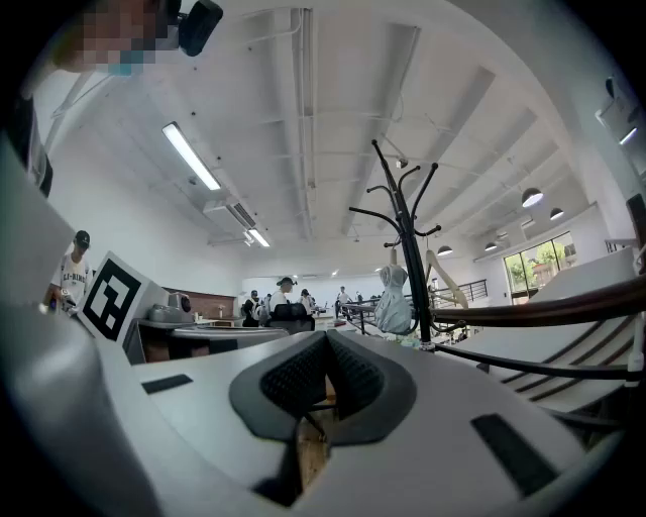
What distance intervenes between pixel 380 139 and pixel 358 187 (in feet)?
3.96

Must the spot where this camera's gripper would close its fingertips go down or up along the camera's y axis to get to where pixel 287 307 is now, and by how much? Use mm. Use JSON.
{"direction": "down", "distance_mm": 500}

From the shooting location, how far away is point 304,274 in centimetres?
475.6

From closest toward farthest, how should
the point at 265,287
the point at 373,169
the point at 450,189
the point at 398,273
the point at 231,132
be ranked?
the point at 398,273 → the point at 231,132 → the point at 373,169 → the point at 450,189 → the point at 265,287

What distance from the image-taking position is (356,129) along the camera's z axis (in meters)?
1.93

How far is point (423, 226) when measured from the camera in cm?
468.4

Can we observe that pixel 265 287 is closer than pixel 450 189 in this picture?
No

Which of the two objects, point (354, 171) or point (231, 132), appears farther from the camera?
point (354, 171)

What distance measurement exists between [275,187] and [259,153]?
2.631 feet

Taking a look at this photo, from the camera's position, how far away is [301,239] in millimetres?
5078

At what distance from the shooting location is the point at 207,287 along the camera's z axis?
3437mm

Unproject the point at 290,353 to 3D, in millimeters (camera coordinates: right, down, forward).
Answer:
(-19, 50, 70)

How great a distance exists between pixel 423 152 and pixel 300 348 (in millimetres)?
3577

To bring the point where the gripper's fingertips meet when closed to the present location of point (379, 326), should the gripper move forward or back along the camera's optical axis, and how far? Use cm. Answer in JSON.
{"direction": "forward", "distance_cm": 34.2}

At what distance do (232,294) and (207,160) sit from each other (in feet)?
13.08

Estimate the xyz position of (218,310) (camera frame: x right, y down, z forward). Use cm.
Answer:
(-316.9, 153.5, 374.4)

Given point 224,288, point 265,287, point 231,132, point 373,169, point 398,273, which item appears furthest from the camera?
point 265,287

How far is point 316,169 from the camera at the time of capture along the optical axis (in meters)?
2.58

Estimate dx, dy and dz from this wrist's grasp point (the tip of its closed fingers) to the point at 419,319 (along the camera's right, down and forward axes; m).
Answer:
(0.304, 0.148, 0.324)

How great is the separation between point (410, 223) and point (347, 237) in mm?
4545

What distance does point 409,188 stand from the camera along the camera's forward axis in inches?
129.52

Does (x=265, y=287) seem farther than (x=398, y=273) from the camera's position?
Yes

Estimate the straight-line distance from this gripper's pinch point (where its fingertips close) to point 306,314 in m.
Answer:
1.62

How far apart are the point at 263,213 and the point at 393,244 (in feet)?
12.20

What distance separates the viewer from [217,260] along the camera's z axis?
12.683ft

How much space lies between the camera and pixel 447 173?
8.645ft

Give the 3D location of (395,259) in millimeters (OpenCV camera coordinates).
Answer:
(240, 5, 515)
